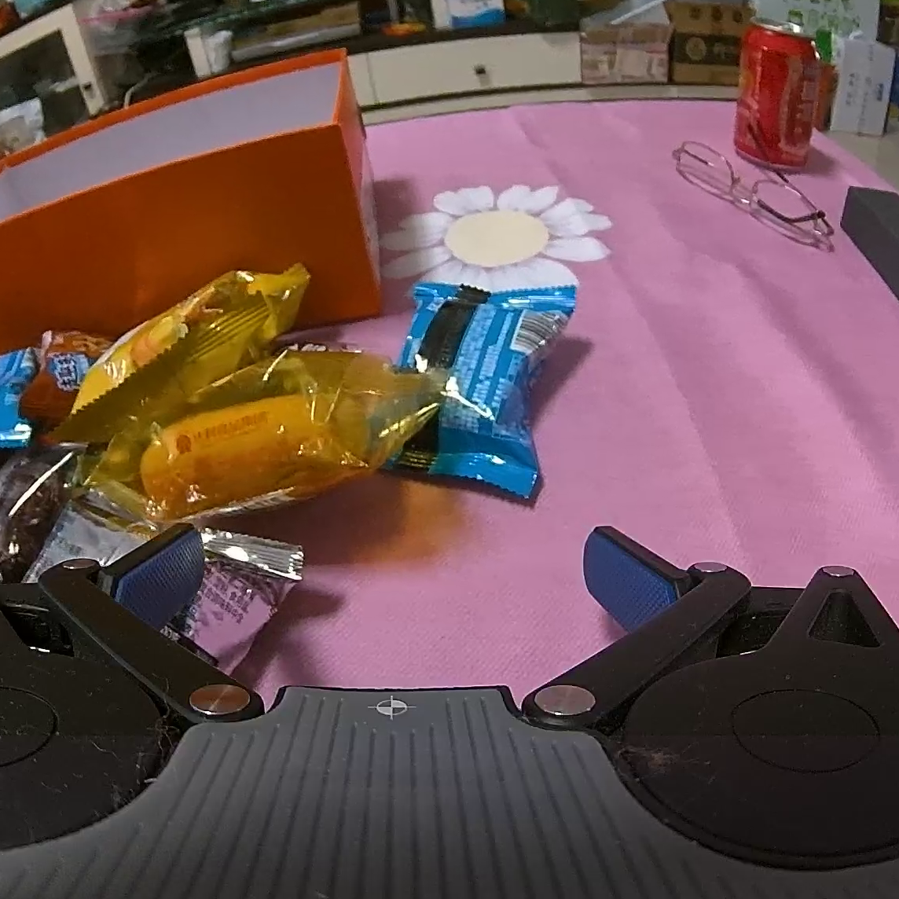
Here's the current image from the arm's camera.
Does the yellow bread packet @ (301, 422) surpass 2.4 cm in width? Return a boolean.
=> True
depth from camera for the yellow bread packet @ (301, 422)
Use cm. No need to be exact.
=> 17 cm.
